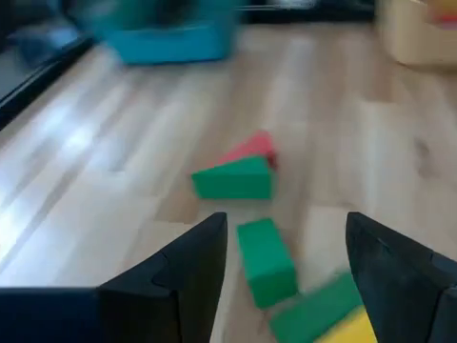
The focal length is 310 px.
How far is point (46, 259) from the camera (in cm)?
23.7
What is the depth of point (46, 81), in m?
0.42
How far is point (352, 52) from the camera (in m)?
0.40
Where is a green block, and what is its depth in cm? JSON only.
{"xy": [264, 259], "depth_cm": 19.9}
